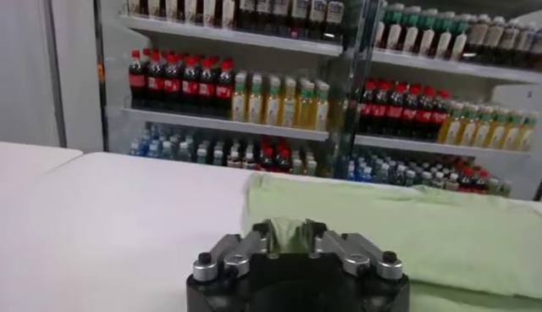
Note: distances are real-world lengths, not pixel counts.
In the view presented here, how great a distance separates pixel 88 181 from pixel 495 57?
161.0 cm

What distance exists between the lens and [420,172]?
4.458ft

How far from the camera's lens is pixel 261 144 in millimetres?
1361

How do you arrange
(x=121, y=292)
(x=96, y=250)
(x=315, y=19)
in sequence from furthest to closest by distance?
(x=315, y=19)
(x=96, y=250)
(x=121, y=292)

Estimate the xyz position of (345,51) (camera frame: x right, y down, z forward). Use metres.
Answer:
(0.305, -0.445, 1.137)

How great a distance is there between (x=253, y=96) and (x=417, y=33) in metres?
0.747

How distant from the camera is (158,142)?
1293 millimetres

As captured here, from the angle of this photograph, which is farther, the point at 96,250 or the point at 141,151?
the point at 141,151

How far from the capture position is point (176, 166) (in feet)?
1.588

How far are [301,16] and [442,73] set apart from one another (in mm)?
894

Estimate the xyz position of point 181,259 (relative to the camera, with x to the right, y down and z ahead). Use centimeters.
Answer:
(-9.0, 9.9, 28.1)

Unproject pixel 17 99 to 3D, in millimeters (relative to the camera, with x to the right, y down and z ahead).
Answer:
(-1615, -387, 1762)

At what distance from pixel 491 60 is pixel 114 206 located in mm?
1571

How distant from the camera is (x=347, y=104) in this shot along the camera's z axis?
1.122 meters

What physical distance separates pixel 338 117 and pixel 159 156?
0.800 meters

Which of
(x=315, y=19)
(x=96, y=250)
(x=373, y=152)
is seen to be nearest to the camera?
(x=96, y=250)

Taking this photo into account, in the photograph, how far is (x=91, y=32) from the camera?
1.633m

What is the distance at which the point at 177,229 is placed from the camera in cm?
32.4

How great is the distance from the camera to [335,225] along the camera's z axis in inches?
15.40

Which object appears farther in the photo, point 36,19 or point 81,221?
point 36,19

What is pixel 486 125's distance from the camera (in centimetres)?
128.0

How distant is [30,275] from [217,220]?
0.598ft

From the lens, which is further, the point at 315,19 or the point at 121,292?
the point at 315,19
